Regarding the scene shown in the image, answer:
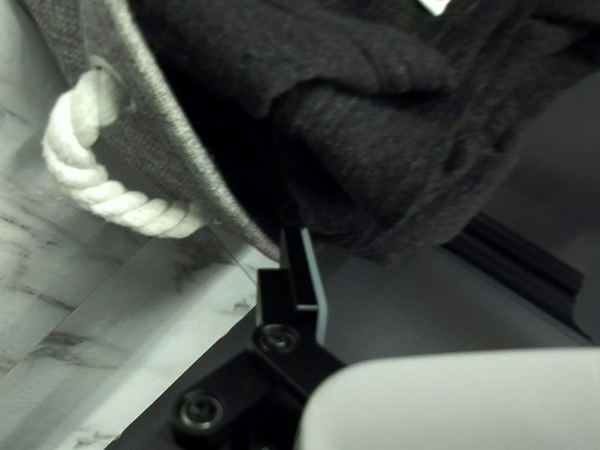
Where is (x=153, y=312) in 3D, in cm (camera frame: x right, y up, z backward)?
(-11.2, -6.7, -38.0)

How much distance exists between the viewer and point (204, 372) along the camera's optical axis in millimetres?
462

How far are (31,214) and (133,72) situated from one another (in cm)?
16.2

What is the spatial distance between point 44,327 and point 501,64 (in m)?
0.296

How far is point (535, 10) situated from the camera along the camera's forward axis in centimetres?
24.8

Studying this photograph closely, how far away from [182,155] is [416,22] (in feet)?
0.374

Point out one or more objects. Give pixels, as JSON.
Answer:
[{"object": "white rope handle", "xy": [120, 205]}]

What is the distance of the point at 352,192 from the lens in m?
0.173

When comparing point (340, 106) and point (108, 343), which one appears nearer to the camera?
point (340, 106)

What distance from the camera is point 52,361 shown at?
0.336 meters

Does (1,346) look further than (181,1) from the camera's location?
Yes

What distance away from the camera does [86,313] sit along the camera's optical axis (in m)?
0.334

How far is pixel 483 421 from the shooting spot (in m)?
0.073

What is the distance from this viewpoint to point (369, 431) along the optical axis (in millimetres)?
71

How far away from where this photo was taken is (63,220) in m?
0.285

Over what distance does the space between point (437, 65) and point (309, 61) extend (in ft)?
0.162

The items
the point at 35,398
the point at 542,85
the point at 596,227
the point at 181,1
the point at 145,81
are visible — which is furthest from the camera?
the point at 596,227

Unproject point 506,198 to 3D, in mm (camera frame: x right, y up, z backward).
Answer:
(179, 23, -479)
